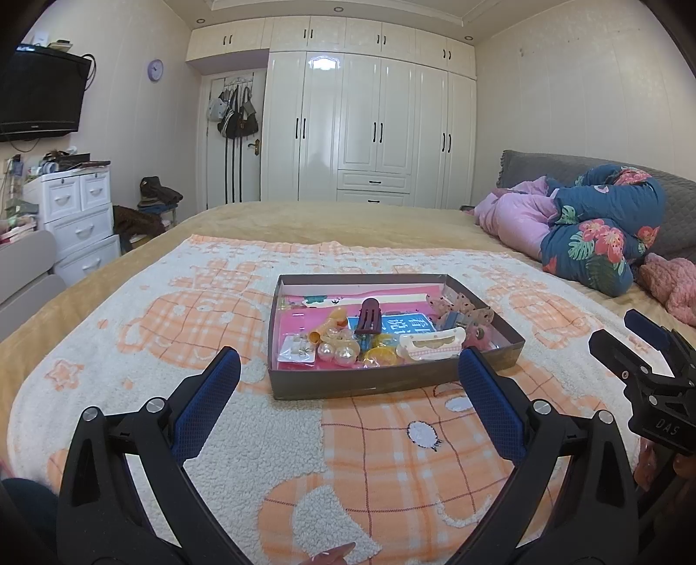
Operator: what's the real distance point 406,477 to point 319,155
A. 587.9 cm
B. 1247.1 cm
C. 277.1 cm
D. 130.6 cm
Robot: C.
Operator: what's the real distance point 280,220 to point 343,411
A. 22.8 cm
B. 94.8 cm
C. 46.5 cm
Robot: B.
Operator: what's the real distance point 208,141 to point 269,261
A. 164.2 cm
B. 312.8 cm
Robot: B.
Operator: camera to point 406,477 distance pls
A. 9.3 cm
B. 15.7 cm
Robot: B.
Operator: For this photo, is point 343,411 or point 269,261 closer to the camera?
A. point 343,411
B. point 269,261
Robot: A.
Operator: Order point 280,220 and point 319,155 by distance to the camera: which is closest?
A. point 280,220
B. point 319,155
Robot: A.
